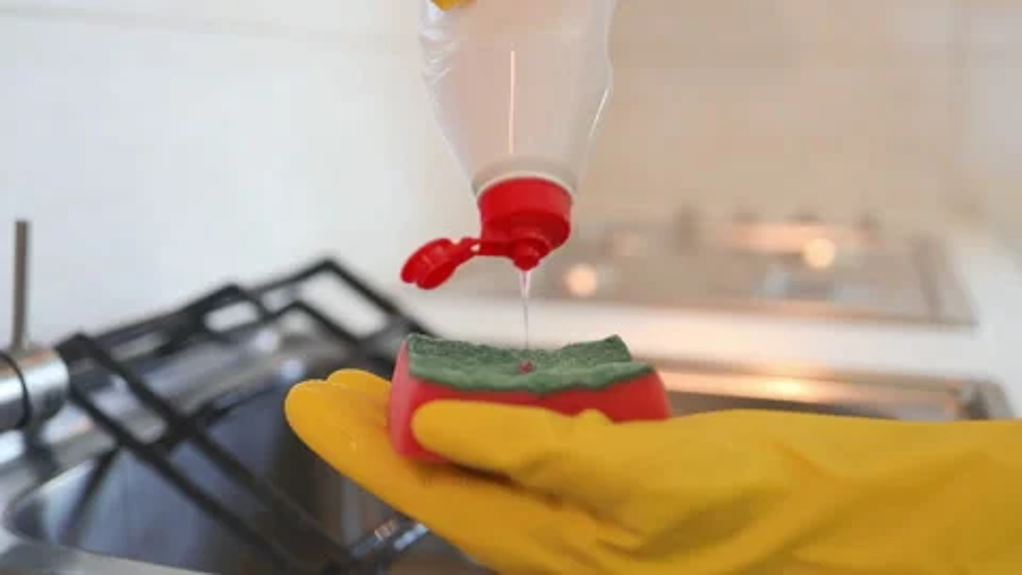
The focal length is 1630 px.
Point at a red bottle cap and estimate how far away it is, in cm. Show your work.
Location: (501, 231)
Endpoints: (401, 277), (569, 199)
Span in pixels = sqrt((569 - 401)^2 + (277 - 199)^2) = 185 px
Actual span: about 6.4 cm
Distance = focal length * actual span / span in pixels = 1630 * 6.4 / 185 = 56.4 cm
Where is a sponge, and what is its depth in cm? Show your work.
Location: (520, 382)
Endpoints: (392, 384), (658, 380)
Span in pixels = sqrt((658 - 392)^2 + (384 - 380)^2) = 266 px
Actual span: about 8.5 cm
Distance = focal length * actual span / span in pixels = 1630 * 8.5 / 266 = 52.1 cm
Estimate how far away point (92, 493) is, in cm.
68.6
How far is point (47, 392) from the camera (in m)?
0.670
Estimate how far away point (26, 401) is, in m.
0.662
